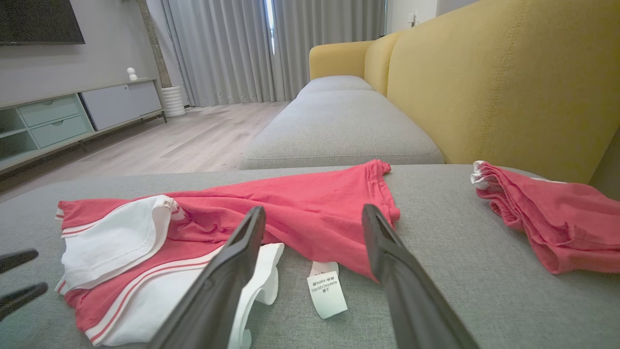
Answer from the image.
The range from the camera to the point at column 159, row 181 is 44 centimeters.
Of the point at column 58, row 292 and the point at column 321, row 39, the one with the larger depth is the point at column 321, row 39.
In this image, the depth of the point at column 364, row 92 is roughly 129 centimeters.
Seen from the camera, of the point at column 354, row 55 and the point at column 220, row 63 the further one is the point at column 220, row 63.
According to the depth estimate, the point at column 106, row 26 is 233 centimeters from the camera.
